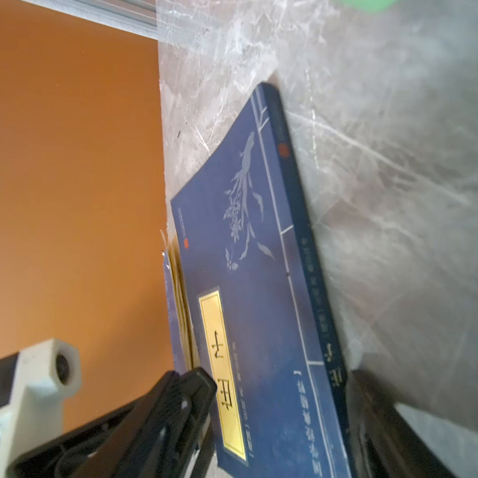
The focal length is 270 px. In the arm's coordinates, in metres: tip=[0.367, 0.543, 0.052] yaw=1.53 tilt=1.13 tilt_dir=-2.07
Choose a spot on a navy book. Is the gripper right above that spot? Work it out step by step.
Navy book: pixel (252, 248)
Where the gripper would land: (310, 367)
Error right in the image ≈ -0.042 m
Error up in the image ≈ 0.040 m
Image right, in the arm's axes = (cos(yaw), sin(yaw)) = (cos(1.53), sin(1.53)) = (0.041, 0.999)
Image up, in the arm's axes = (-sin(yaw), cos(yaw)) = (-0.999, 0.041)
Move = error right × image right + error up × image up = -0.042 × (0.041, 0.999) + 0.040 × (-0.999, 0.041) = (-0.042, -0.040) m
New position = tip + move = (0.367, 0.543) + (-0.042, -0.040) = (0.325, 0.503) m
Length of the move = √((-0.042)² + (-0.040)²) = 0.058 m
Lined up (within 0.02 m)? 0.058 ≥ 0.02, so no
